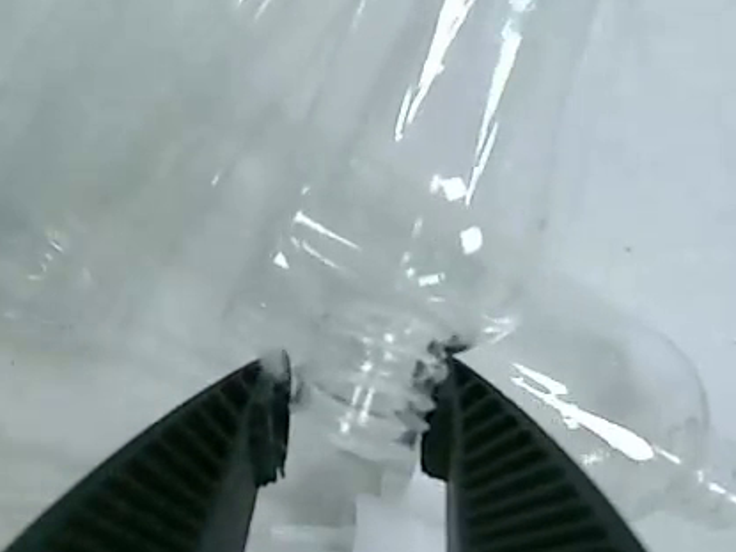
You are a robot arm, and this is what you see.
depth of the point at (128, 2): 0.17 meters.
the point at (380, 487) depth: 0.19 meters.
distance camera to the point at (254, 378): 0.13 meters.
depth reading for the bottle located at (467, 135): 0.17 meters.
